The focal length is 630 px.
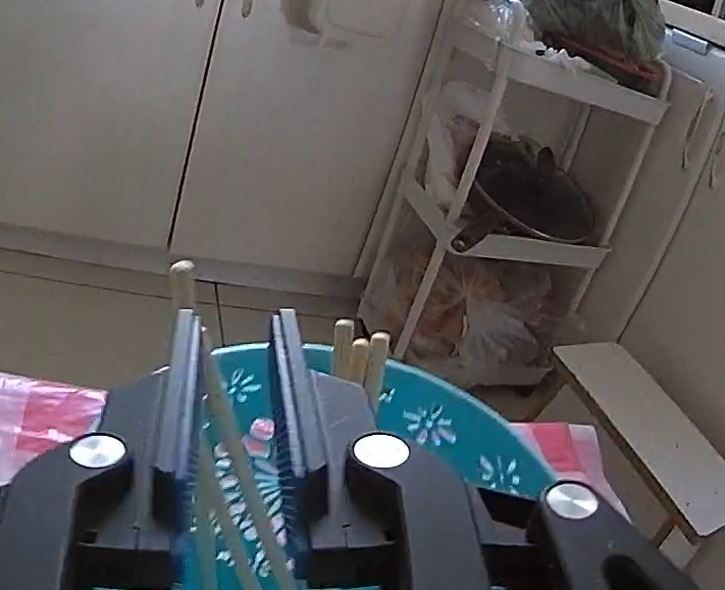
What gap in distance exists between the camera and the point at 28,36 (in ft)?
2.69

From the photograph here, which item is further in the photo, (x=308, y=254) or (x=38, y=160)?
(x=308, y=254)

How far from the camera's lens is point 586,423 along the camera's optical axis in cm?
84.0

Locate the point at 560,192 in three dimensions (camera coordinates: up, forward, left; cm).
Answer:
(17.0, 109.6, -36.4)

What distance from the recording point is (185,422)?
9.0 cm

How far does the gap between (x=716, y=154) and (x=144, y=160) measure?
95.7 centimetres

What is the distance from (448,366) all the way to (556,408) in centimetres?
24.2

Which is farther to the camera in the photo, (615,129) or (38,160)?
(615,129)

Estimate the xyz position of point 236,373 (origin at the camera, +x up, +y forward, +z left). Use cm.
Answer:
(-2.3, 17.8, 3.6)

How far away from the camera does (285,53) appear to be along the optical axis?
0.95 m

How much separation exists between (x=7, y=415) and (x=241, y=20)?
2.587 feet

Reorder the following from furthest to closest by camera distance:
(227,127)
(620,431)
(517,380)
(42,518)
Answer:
(517,380), (227,127), (620,431), (42,518)

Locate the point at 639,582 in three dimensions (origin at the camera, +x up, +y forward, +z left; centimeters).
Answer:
(-3.5, 6.4, -3.4)

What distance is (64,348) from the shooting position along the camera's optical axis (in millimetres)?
931

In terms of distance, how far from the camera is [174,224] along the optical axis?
42.90 inches

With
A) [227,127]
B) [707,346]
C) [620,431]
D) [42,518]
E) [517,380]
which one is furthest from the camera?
[517,380]

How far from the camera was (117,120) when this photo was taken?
94.5cm

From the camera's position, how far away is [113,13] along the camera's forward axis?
84.1 cm

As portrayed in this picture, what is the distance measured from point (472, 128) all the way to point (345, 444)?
89.8 centimetres

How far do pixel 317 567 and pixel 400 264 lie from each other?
1031 millimetres

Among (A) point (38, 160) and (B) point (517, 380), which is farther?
(B) point (517, 380)

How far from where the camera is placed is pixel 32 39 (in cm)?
82.3

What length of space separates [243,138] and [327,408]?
38.92 inches
